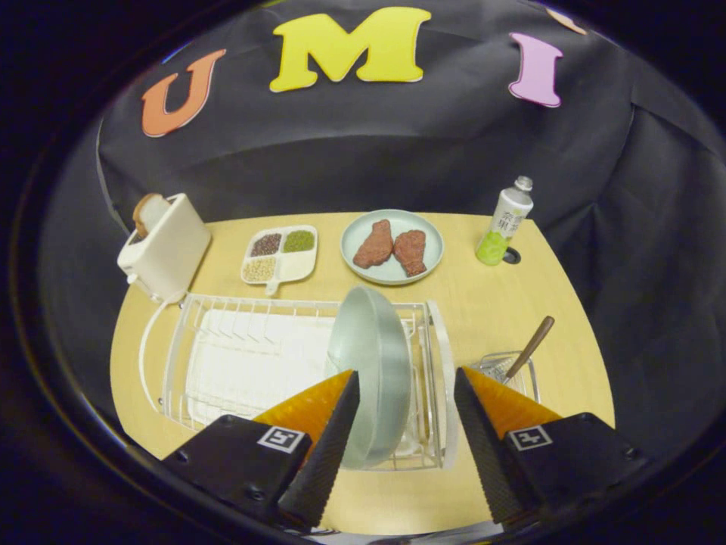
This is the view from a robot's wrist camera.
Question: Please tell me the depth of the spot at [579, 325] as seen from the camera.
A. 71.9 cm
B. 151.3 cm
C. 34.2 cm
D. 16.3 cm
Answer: C

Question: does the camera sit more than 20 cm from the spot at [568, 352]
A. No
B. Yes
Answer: B

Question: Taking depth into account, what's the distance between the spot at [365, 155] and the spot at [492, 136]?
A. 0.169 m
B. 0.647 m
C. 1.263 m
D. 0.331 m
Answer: D

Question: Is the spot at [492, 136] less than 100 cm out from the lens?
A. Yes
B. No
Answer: A

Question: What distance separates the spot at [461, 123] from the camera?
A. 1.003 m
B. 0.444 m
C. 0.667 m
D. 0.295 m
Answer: B

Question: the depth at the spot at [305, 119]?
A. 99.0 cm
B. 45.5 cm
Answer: B

